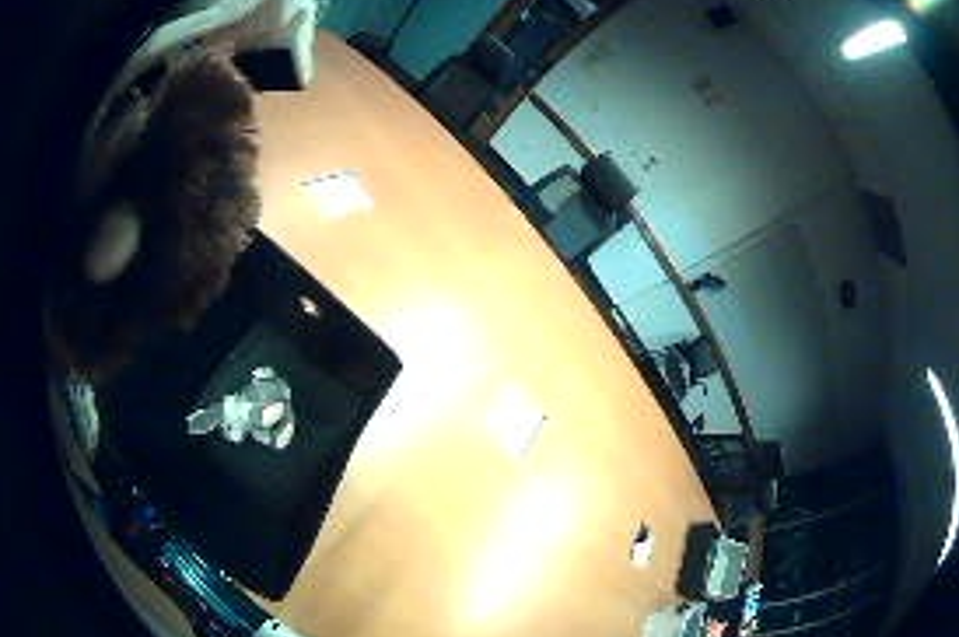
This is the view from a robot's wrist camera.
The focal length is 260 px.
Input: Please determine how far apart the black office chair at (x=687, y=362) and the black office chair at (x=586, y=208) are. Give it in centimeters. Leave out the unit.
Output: 230.7
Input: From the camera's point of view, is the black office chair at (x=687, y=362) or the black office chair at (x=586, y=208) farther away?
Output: black office chair at (x=687, y=362)
